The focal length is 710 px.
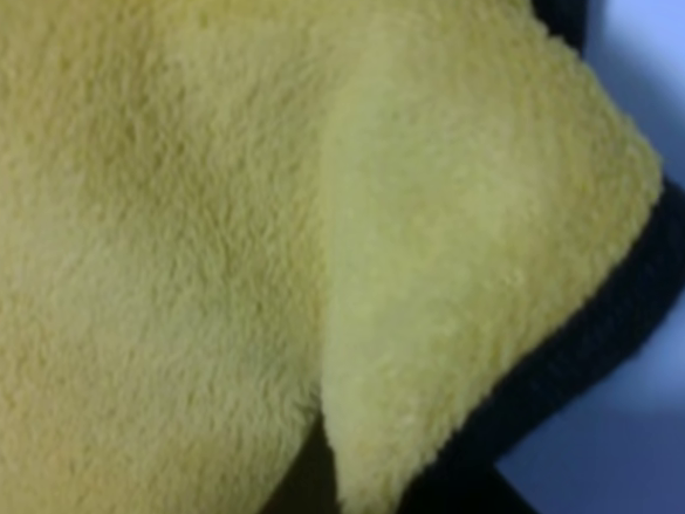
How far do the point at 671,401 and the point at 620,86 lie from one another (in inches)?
2.03

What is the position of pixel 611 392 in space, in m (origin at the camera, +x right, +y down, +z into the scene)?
(0.044, 0.022, 0.116)

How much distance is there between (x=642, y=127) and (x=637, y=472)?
58 mm

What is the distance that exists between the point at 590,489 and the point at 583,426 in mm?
13

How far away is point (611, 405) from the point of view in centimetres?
11.7

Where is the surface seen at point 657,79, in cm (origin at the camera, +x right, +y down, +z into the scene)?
(4.4, -2.5, 10.0)

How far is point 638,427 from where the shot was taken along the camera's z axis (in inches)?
4.63

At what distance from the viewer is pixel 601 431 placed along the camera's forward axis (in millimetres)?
119

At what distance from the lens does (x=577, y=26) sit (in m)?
0.096

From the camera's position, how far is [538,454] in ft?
0.400

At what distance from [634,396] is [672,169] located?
0.037 m

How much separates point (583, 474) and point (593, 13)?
0.245 ft

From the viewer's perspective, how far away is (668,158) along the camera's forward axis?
10.4 cm

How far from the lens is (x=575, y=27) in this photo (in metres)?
0.096

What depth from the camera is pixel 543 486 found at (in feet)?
0.406

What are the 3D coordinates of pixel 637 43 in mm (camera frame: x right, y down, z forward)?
(41, -30, 99)

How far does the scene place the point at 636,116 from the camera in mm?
102
